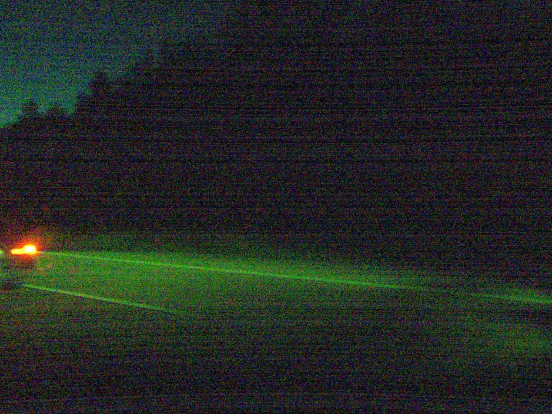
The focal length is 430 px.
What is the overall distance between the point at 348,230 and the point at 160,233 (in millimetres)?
10084

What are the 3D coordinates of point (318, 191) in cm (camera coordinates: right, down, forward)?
(186, -63, 1866)

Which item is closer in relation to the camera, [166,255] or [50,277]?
[50,277]

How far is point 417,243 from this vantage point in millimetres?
12770

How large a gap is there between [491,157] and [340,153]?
383 inches

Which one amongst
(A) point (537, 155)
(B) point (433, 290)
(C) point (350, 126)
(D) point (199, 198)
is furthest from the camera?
(C) point (350, 126)

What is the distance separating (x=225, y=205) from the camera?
20.8 meters

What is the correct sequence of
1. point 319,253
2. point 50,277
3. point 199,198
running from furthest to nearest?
point 199,198
point 319,253
point 50,277

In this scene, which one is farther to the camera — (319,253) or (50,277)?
(319,253)

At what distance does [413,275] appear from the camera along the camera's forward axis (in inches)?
397

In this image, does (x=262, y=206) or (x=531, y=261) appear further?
(x=262, y=206)

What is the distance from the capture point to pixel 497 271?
33.5 feet

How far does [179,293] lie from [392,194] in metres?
11.2

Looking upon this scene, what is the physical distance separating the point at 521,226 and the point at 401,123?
11.1 metres

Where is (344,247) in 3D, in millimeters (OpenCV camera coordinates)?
(2337, 1315, 14491)

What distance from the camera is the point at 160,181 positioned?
27059mm

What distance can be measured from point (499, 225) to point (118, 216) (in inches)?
786

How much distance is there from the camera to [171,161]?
30.1m

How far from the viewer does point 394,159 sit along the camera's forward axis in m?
20.0

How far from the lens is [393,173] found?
59.2ft

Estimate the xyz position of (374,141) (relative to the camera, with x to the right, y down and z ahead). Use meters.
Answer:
(5.08, -3.22, 21.90)

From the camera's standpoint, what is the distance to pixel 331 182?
751 inches

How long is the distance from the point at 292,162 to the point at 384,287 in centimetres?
1411
